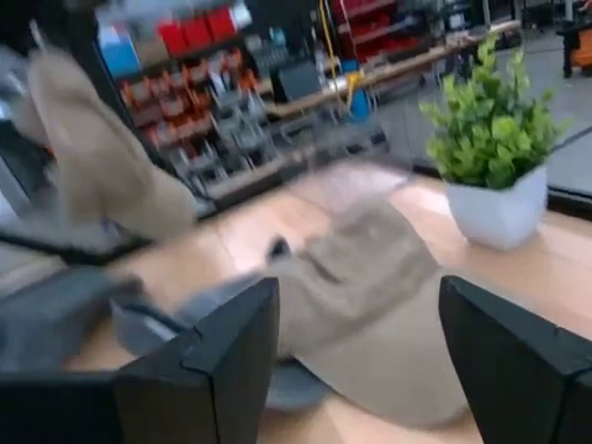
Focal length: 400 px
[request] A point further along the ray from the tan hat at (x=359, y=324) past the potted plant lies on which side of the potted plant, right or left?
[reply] Right.
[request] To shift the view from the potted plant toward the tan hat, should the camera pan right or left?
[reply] Left.
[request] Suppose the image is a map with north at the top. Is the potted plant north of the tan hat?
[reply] Yes.
